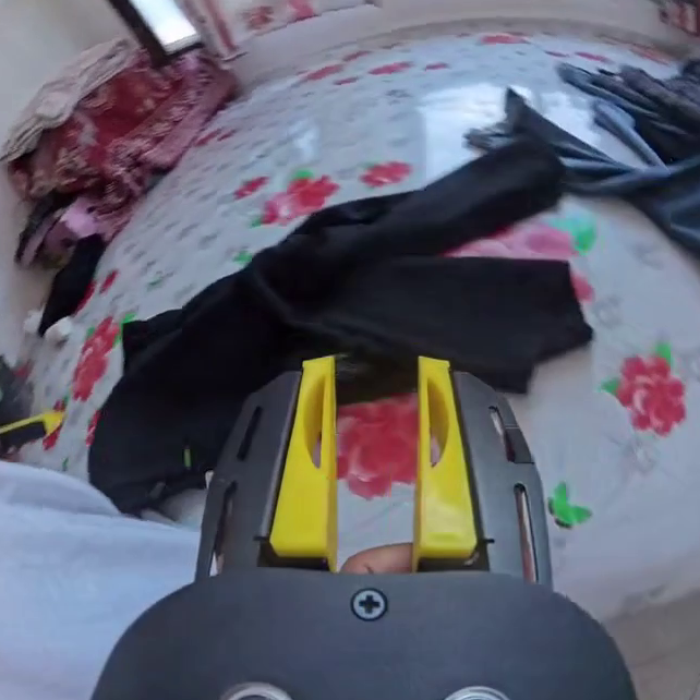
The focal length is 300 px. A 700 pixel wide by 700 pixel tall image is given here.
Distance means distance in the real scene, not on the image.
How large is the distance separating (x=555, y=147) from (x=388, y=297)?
332 mm

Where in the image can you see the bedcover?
(694, 478)

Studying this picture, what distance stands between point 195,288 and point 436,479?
0.463 metres

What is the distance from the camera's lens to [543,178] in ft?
0.901

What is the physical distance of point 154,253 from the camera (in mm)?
560

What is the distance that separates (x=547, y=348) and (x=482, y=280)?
8.0 cm

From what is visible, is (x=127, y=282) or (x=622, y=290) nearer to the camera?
(x=622, y=290)

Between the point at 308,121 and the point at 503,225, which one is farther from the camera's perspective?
the point at 308,121

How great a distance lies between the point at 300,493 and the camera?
0.223ft

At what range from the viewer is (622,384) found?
0.179 metres

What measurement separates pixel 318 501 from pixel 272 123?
37.59 inches

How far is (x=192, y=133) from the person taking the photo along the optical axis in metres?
0.957

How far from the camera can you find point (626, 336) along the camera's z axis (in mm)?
192

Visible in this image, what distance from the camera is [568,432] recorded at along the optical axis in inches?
7.17

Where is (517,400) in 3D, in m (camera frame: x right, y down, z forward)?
(0.127, 0.037, 0.209)

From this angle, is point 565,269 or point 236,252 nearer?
point 565,269

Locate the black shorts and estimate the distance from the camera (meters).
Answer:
[378,293], 0.277 meters

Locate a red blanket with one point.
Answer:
(116, 117)

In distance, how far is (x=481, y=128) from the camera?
37.1cm

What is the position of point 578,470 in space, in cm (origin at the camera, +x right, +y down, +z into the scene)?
(16.1, 8.2, 16.7)
